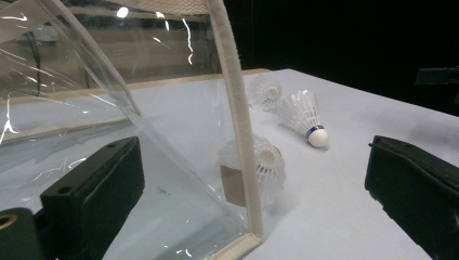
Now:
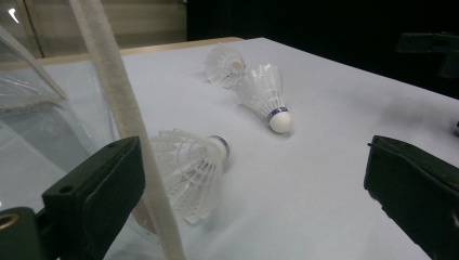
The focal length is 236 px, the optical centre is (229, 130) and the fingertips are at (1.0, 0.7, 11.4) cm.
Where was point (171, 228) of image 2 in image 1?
[257, 202]
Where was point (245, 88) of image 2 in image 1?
[286, 109]
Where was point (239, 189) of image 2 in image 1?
[291, 187]
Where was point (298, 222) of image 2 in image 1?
[343, 214]
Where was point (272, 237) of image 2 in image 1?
[324, 223]
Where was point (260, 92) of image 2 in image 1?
[299, 113]
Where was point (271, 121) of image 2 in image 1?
[310, 137]
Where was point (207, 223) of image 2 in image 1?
[270, 210]
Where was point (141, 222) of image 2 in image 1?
[230, 198]
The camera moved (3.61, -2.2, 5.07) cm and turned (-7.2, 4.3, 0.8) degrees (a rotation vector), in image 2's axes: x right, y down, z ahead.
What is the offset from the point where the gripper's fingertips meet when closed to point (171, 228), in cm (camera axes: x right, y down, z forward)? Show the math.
In image 1: (257, 202)
Lens distortion: small
Corrected for the turn = (257, 202) rotated by (7.2, -4.3, -0.8) degrees = (239, 170)
Shift in x = 239 − 171 = 68 px
Pixels from centre = 239 − 229 = 10 px
Depth = (focal length × move right − pixels from centre × move ahead) / shift = (236 × 3.61 − 10 × 5.07) / 68 = (851.96 − 50.7) / 68 = 801.26 / 68 = 11.8 cm
Right of the camera = (x − centre x) × depth / focal length = (171 − 229) × 11.8 / 236 = -2.9 cm
Down from the camera = (y − centre y) × depth / focal length = (228 − 130) × 11.8 / 236 = 4.9 cm
From the fingertips = (right, down, depth) − fingertips = (-2.9, 4.9, 11.8) − (1.0, 0.7, 11.4) = (-3.9, 4.2, 0.4) cm
Is that point where the fingertips would close? no
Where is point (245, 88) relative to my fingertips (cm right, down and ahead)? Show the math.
In image 1: (286, 109)
Lens distortion: small
Corrected for the turn = (286, 109) rotated by (7.2, -4.3, -0.8) degrees = (268, 78)
Shift in x = 268 − 245 = 23 px
Pixels from centre = 268 − 229 = 39 px
Depth = (focal length × move right − pixels from centre × move ahead) / shift = (236 × 3.61 − 39 × 5.07) / 23 = (851.96 − 197.73) / 23 = 654.23 / 23 = 28.4 cm
Right of the camera = (x − centre x) × depth / focal length = (245 − 229) × 28.4 / 236 = 1.9 cm
Down from the camera = (y − centre y) × depth / focal length = (88 − 130) × 28.4 / 236 = -5.1 cm
From the fingertips = (right, down, depth) − fingertips = (1.9, -5.1, 28.4) − (1.0, 0.7, 11.4) = (0.9, -5.8, 17.0) cm
Is that point where the fingertips would close? no
